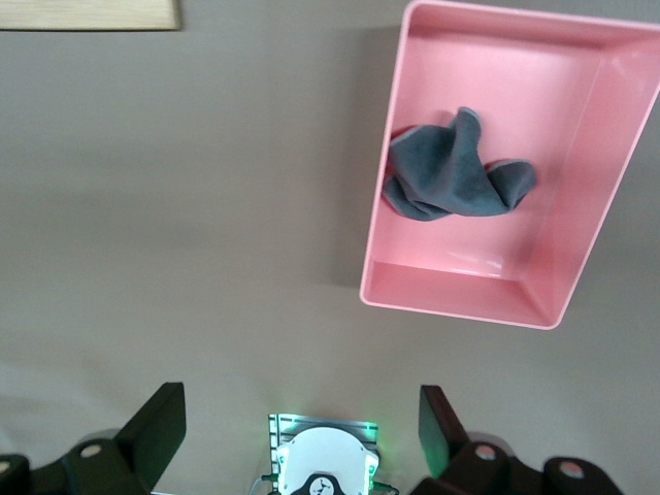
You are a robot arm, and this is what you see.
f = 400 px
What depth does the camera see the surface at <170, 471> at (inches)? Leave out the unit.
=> 31.4
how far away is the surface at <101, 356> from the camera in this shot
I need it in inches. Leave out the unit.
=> 27.0
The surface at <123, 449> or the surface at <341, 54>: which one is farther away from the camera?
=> surface at <341, 54>
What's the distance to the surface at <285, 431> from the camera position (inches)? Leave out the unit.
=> 28.4
